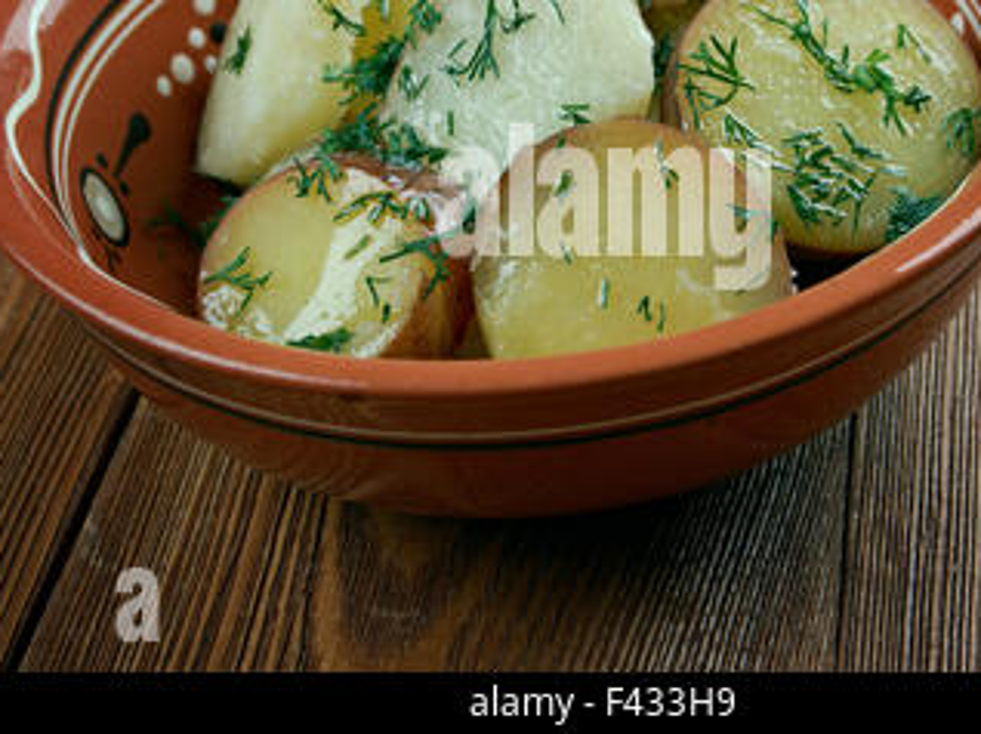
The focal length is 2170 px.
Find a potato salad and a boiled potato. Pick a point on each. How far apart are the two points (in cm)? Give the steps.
Potato salad: pixel (566, 115), depth ≈ 40.2 cm
Boiled potato: pixel (621, 242), depth ≈ 36.9 cm
Gap across the image ≈ 2.5 cm
Depth gap = 40.2 − 36.9 = 3.3 cm
Total distance = √(gap across the image² + depth gap²) = √(2.5² + 3.3²) = 4.1 cm
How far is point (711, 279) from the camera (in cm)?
36.9
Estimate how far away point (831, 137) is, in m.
0.401
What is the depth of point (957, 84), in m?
0.412
